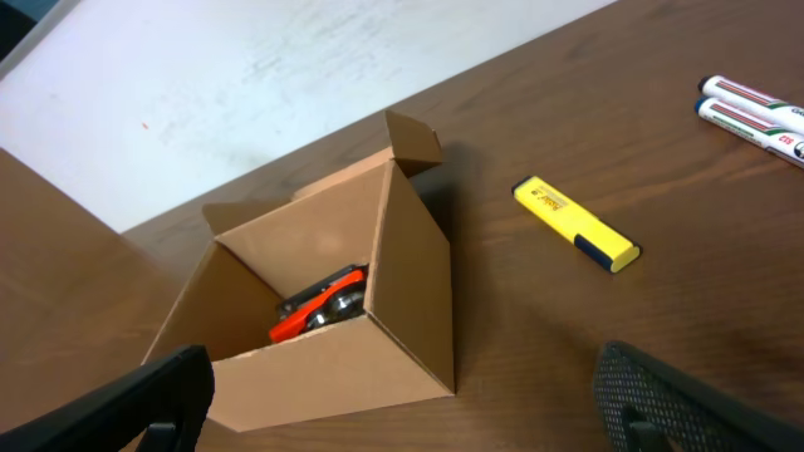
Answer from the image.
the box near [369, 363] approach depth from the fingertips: 0.106 metres
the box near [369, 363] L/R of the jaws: left
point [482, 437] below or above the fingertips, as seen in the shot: below
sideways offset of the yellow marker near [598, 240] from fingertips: right 0.126 metres
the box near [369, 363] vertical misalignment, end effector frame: down 0.097 metres
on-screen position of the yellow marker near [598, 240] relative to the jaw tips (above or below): above
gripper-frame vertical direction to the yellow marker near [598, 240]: down
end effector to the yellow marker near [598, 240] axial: 0.160 metres
